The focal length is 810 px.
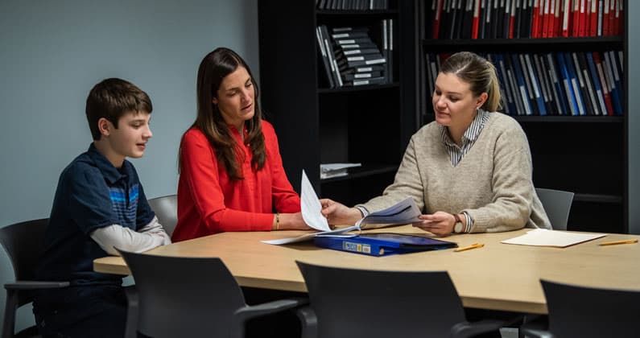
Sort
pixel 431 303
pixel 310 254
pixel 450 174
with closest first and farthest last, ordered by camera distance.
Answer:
pixel 431 303
pixel 310 254
pixel 450 174

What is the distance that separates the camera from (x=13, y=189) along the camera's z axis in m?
3.11

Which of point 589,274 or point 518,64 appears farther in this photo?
point 518,64

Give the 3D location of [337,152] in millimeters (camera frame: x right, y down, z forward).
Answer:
(103, -96, 4750)

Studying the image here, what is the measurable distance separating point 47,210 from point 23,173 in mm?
187

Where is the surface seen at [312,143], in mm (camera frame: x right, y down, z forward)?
(-36, -125, 3998)

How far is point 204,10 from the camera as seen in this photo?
398 centimetres

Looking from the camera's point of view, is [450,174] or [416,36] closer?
[450,174]

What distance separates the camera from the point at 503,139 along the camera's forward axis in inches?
110

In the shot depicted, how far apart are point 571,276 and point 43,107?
2.15 metres

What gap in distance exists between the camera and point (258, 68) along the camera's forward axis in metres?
4.21

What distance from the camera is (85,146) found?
3.38m

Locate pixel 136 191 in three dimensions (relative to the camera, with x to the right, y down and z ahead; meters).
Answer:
(-0.61, 0.08, 2.69)

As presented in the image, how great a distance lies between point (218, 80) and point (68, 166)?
618 millimetres

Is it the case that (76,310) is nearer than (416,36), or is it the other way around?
(76,310)

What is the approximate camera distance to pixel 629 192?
4.02 metres

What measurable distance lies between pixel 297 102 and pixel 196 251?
1.70 meters

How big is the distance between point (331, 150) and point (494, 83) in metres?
1.88

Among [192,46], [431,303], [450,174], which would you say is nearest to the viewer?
[431,303]

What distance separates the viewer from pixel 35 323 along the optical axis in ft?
10.6

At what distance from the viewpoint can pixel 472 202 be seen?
285 cm

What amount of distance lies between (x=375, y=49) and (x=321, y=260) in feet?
7.47

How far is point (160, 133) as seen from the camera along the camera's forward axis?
12.3 ft
